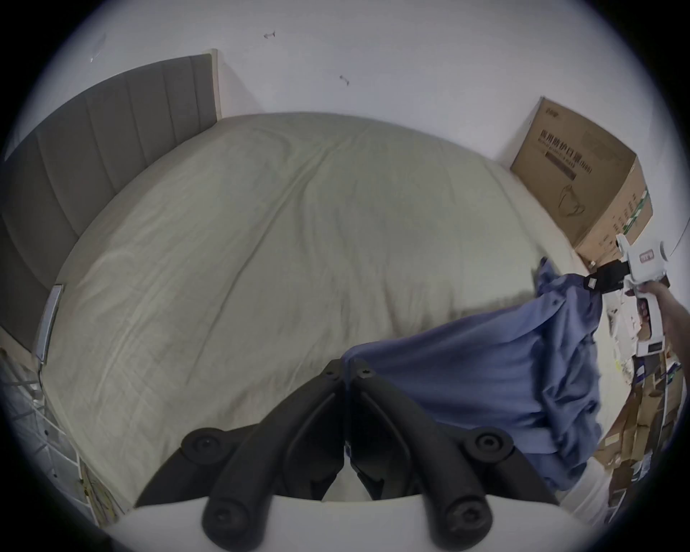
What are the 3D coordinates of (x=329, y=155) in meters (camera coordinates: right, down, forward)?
(-0.034, -0.269, 0.400)

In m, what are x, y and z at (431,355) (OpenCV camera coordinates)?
(0.075, 0.069, 0.161)

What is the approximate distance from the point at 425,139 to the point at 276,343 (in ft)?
2.790

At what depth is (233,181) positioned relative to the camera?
0.306m

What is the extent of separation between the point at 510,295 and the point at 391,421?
288 mm

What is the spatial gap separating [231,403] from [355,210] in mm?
276

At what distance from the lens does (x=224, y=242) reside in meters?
0.224

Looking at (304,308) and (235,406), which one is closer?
(235,406)

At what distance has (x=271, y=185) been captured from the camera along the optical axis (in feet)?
0.995

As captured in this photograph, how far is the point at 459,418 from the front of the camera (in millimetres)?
138

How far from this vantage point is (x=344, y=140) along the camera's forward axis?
1.559ft

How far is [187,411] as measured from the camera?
4.58 inches

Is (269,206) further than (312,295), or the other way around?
(269,206)

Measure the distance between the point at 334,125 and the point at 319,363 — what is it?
72.0 centimetres

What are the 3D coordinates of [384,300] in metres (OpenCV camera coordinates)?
(0.040, 0.024, 0.206)

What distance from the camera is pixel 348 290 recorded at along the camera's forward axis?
0.207m

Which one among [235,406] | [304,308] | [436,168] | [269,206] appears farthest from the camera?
[436,168]

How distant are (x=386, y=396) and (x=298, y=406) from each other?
33mm

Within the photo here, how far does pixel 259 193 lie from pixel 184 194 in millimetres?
161

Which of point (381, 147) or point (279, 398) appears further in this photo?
point (381, 147)

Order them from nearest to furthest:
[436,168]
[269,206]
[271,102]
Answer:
[269,206], [436,168], [271,102]

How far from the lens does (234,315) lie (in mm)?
176

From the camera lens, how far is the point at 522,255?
29.9cm
